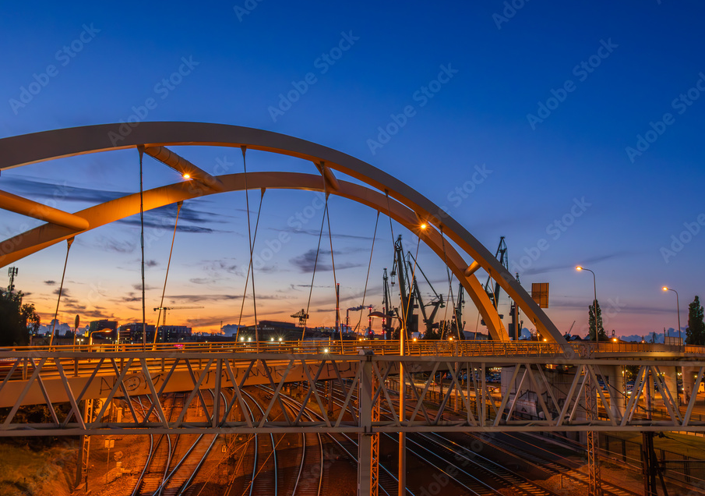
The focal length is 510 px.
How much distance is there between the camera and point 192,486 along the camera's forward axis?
25.5 metres

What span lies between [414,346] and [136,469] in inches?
772

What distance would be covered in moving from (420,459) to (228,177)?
66.4ft

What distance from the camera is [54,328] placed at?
1993cm

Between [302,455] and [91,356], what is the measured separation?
69.7ft

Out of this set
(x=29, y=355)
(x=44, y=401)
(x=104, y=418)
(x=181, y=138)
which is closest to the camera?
(x=29, y=355)

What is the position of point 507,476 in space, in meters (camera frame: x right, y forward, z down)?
(8.66, 28.13, 12.72)

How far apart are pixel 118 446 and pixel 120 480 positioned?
8211 millimetres

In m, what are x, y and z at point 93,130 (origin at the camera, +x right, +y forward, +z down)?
(-9.16, 17.96, -4.15)

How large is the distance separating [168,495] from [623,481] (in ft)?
77.7

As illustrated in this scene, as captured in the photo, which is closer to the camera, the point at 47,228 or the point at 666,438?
the point at 47,228

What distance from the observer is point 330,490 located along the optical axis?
2451 centimetres

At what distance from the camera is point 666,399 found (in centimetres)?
1607

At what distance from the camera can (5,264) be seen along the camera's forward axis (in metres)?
21.3

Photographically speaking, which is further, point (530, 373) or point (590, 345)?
point (590, 345)

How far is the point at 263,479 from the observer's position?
26.9 m

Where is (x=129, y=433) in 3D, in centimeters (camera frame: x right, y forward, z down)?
(-617, 1409, 513)

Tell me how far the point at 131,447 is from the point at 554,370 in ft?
105

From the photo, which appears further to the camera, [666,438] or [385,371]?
[666,438]

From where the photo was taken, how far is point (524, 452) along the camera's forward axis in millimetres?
33461

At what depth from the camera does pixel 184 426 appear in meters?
15.2

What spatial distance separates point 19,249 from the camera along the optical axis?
2164 cm

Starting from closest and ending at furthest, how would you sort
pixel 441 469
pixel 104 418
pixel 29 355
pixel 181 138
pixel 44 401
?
pixel 29 355
pixel 44 401
pixel 181 138
pixel 441 469
pixel 104 418
